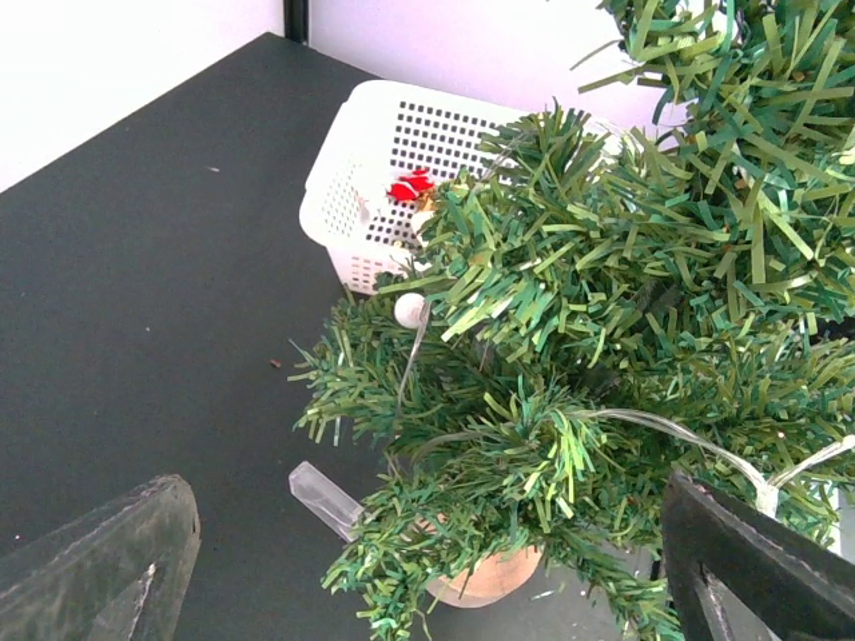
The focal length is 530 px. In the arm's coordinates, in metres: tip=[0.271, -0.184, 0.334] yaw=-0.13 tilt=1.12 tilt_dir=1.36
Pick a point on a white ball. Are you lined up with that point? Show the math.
White ball: pixel (408, 306)
Where the gripper would land if it went straight down: (382, 618)
Offset right in the image ~ 0.001 m
Offset up in the image ~ 0.117 m
Image right, in the arm's axes = (cos(yaw), sin(yaw)) = (cos(-0.13), sin(-0.13)) = (0.992, -0.130)
Image up, in the arm's axes = (-sin(yaw), cos(yaw)) = (0.130, 0.992)
Move = offset right * image right + offset up * image up = 0.001 * (0.992, -0.130) + 0.117 * (0.130, 0.992) = (0.016, 0.116) m
Target = tip + move = (0.271, -0.184) + (0.016, 0.116) = (0.287, -0.068) m
Length of the move = sqrt(0.016**2 + 0.116**2) = 0.117 m
Lined up (within 0.02 m)? 0.117 >= 0.02, so no
